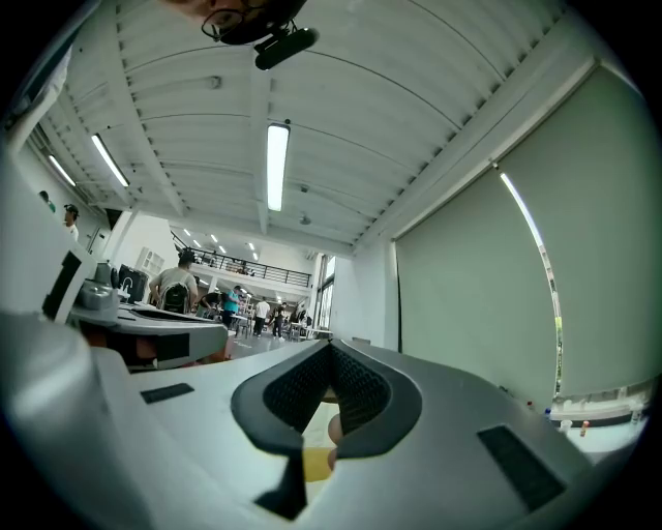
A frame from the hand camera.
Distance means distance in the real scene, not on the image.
the spot at pixel (232, 340) → the spot at pixel (314, 128) length:
3.17 metres
the spot at pixel (291, 141) distance to camera:
1.41 metres
sensor-to-spot at pixel (419, 206) distance:
1.78 metres
sensor-to-spot at pixel (314, 128) distance:
1.27 metres
estimated depth of the spot at pixel (243, 197):
2.29 metres
camera depth of the spot at pixel (412, 232):
2.08 metres
